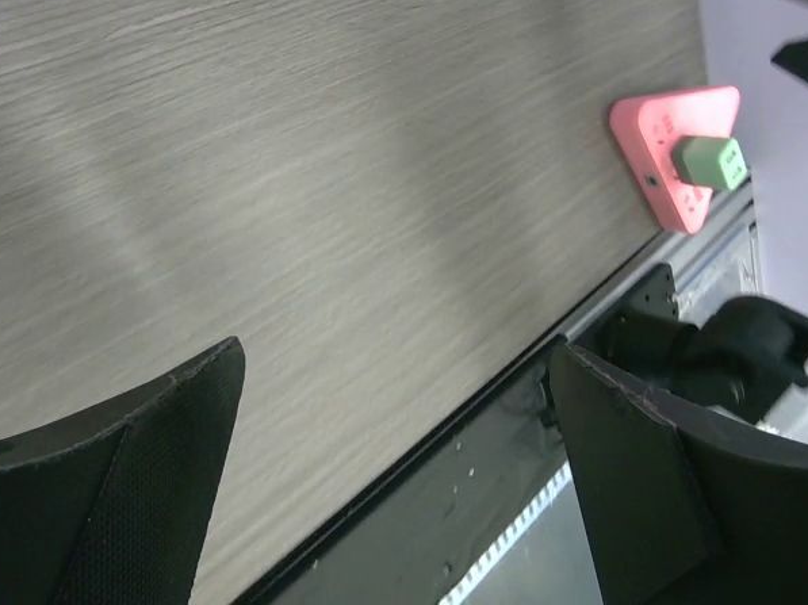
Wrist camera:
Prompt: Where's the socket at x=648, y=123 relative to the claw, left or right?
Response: From what I can see, right.

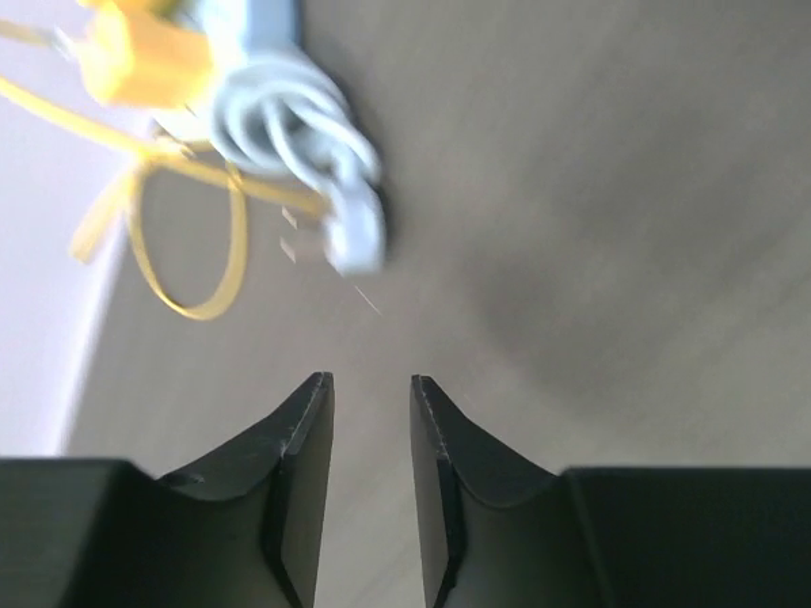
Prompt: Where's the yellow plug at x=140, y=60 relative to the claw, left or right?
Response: From what I can see, left.

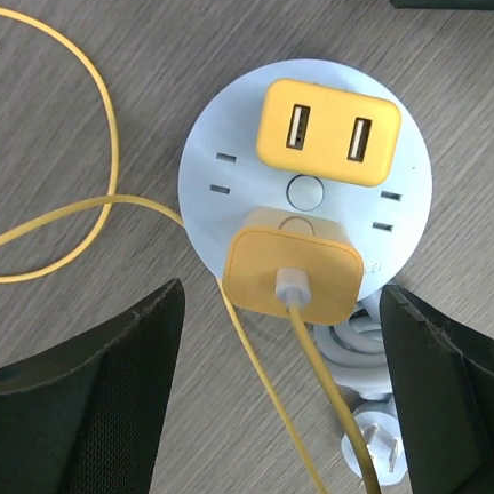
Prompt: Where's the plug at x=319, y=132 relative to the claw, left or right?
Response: From what I can see, right.

